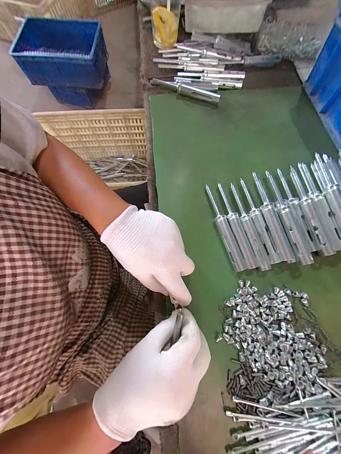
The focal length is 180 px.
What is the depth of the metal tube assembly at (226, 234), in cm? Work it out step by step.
Endpoints: (206, 185), (242, 271)
Real size ≈ 14.8 cm
Apparent size = √((242 - 206)² + (271 - 185)²) = 93 px
Depth = focal length × real size / apparent size = 180 × 14.8 / 93 = 28.6 cm
